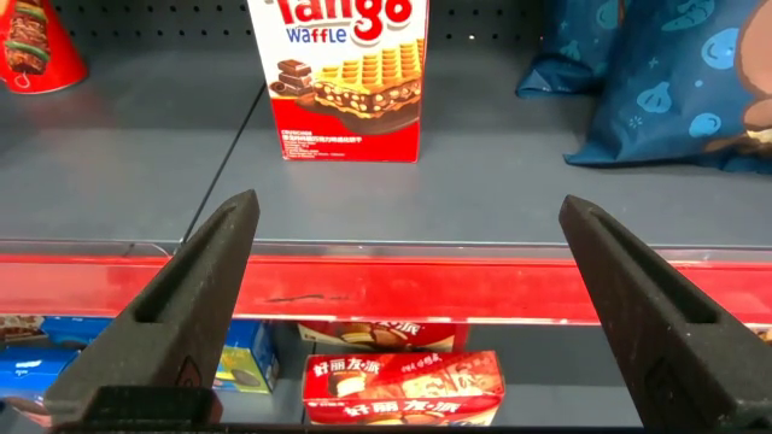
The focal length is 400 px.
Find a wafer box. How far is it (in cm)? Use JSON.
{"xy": [341, 47], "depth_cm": 23.0}
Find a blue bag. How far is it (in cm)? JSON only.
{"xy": [684, 109], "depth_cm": 23.8}
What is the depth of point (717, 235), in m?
0.228
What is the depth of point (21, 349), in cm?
50.1
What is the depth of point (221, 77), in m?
0.390
